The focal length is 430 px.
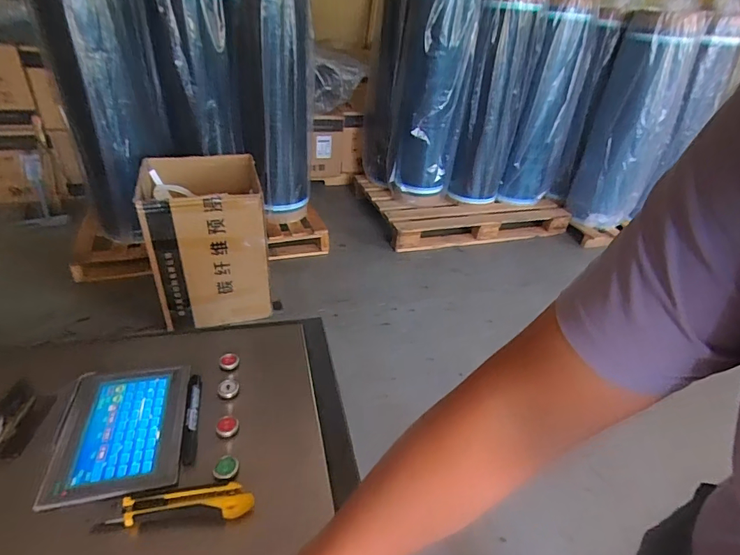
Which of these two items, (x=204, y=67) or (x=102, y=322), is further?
(x=204, y=67)

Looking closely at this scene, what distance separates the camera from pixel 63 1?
170.0 centimetres

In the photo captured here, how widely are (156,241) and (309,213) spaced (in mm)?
1131

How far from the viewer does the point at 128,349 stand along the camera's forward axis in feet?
2.16

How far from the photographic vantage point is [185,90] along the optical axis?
206.4 centimetres

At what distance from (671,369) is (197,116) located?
7.668ft

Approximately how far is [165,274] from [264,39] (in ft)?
3.87

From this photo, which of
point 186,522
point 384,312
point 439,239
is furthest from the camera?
point 439,239

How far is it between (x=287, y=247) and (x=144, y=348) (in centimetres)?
171.9

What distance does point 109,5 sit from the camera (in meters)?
1.83

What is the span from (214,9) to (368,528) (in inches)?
93.86

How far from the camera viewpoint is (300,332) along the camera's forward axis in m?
0.73

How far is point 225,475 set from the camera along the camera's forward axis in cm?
50.6

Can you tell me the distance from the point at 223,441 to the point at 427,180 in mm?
2524

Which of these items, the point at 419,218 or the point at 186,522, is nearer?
the point at 186,522

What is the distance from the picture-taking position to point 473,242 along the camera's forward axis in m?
2.84

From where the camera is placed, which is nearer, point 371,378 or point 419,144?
point 371,378

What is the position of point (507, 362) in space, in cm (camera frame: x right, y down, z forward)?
(9.8, 6.1, 30.2)

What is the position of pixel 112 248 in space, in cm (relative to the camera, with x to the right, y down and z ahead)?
(-131.8, -14.8, 217.7)

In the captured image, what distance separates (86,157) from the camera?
2.10m

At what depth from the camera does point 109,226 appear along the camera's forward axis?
2278 mm

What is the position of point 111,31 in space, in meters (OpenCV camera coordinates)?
(-1.122, -1.071, 1.848)

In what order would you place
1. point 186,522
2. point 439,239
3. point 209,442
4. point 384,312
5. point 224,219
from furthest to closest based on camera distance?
point 439,239 → point 384,312 → point 224,219 → point 209,442 → point 186,522
